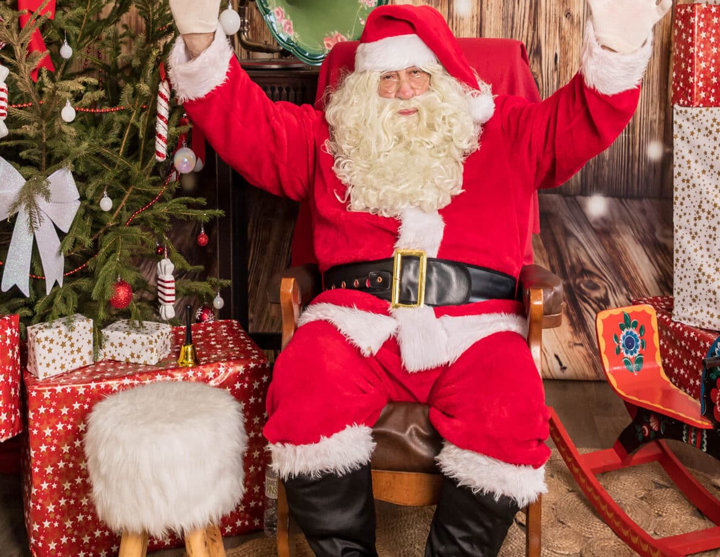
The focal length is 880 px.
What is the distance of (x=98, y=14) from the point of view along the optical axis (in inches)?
85.2

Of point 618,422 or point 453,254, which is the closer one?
point 453,254

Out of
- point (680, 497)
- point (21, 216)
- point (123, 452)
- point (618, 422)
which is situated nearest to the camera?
point (123, 452)

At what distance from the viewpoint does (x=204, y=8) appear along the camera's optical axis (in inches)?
72.9

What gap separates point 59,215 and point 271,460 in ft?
2.37

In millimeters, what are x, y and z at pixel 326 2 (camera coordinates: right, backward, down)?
(-104, -2704, -857)

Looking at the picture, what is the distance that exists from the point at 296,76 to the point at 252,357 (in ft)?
3.37

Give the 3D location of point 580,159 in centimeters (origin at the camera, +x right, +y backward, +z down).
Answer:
(49, -198, -27)

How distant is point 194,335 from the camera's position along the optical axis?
2272mm

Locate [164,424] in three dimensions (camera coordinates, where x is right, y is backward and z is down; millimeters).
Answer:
(-363, -1627, 270)

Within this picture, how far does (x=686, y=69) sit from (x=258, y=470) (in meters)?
1.77

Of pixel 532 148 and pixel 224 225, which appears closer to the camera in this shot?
pixel 532 148

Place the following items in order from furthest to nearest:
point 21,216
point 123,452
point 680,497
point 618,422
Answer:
1. point 618,422
2. point 680,497
3. point 21,216
4. point 123,452

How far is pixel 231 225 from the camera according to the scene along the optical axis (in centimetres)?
271

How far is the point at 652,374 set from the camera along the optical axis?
2.33 metres

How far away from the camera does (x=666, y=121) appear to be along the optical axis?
3.10 m

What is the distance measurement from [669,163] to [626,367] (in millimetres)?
1076

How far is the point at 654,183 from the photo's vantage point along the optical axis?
10.3 feet

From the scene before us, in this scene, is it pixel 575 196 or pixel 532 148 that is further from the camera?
pixel 575 196

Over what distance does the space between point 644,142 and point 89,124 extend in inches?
76.0

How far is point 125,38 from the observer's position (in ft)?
7.68

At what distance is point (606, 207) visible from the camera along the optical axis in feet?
10.4

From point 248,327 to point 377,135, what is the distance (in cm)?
128
